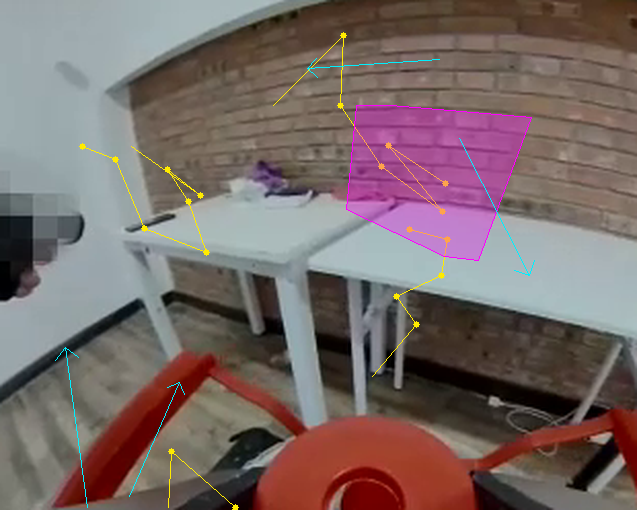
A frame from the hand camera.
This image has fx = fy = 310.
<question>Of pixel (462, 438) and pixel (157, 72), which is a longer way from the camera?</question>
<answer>Pixel (157, 72), by depth.</answer>
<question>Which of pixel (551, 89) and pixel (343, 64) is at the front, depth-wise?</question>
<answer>pixel (551, 89)</answer>
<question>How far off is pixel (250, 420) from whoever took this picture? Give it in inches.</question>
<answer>Roughly 43.6 inches.</answer>
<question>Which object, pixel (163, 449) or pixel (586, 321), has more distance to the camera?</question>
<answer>Looks like pixel (163, 449).</answer>
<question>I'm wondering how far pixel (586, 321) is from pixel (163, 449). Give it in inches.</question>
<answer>My estimate is 53.7 inches.</answer>
